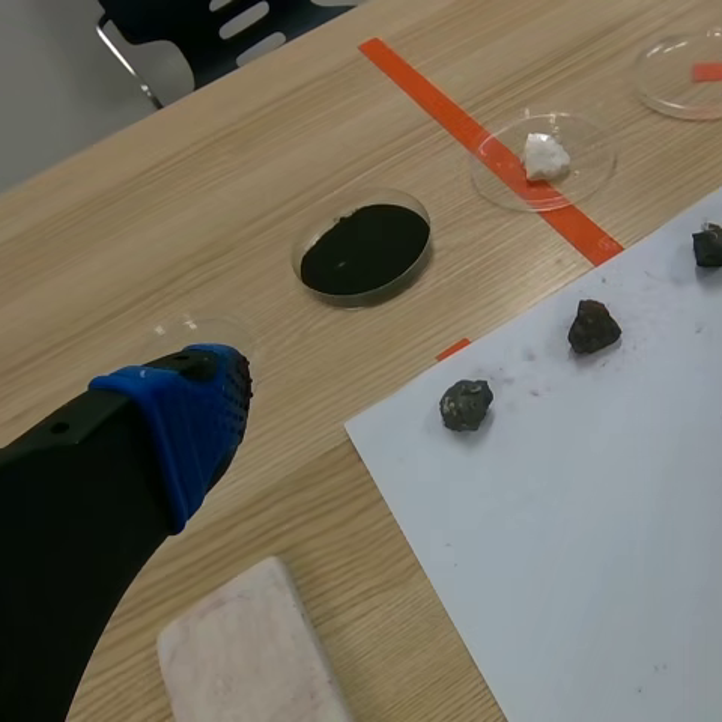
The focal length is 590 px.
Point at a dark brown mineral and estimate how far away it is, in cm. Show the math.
Location: (591, 331)
Edge pixels: (570, 340), (609, 314)
Size in pixels = √((609 - 570)² + (340 - 314)²) = 47 px
Physical size ≈ 2.3 cm
Distance = focal length × physical size / size in pixels = 590 × 2.3 / 47 = 28.9 cm
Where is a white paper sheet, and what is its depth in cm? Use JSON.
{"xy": [618, 582], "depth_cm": 23.9}
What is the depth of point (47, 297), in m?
0.414
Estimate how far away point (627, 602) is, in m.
0.235
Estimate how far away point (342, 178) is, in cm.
41.4
